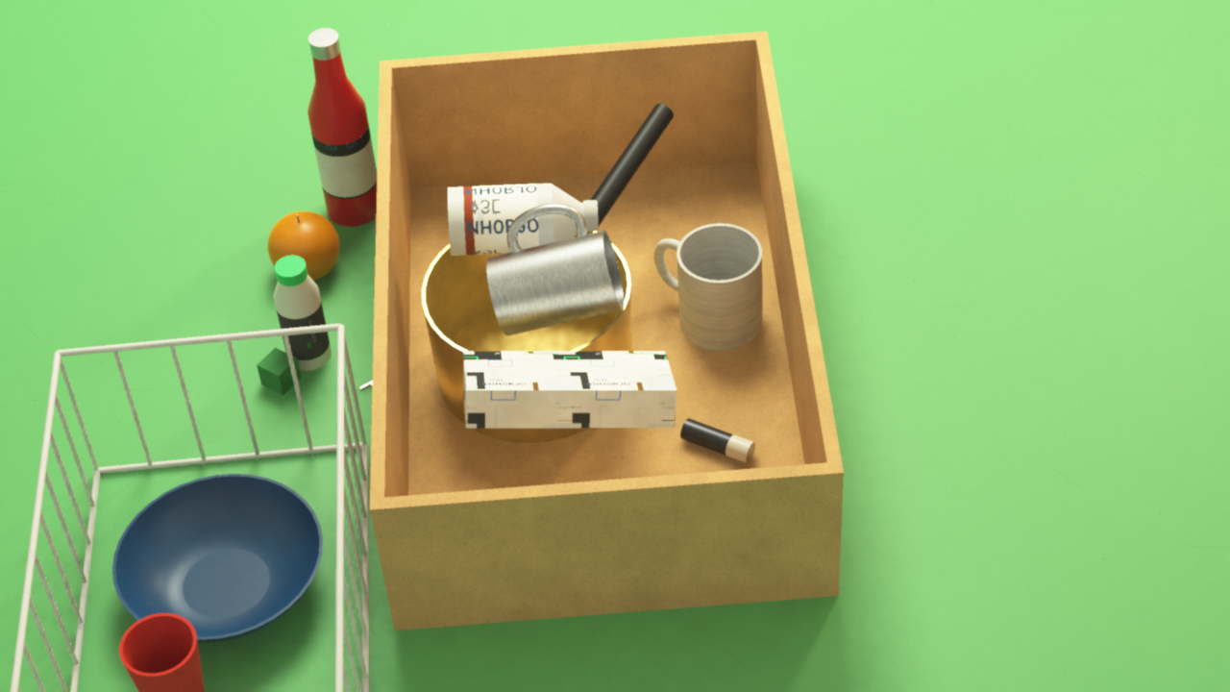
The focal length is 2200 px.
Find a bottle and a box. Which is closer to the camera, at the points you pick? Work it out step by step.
Bottle: at (341, 136), depth ≈ 225.4 cm
Box: at (568, 389), depth ≈ 194.6 cm
Compare the depths: 194.6 < 225.4
Closer to the camera: box
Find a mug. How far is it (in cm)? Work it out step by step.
Pixel: (553, 277)
Edge pixels: (537, 207), (564, 322)
Size in pixels = sqrt((564 - 537)^2 + (322 - 207)^2) = 118 px
Real size ≈ 11.1 cm
Distance from the camera = focal length * real size / size in pixels = 2200 * 11.1 / 118 = 206.9 cm
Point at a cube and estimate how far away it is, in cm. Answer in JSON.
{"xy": [278, 371], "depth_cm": 216.3}
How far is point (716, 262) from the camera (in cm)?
221.0
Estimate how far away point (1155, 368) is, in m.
2.145
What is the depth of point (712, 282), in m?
2.119
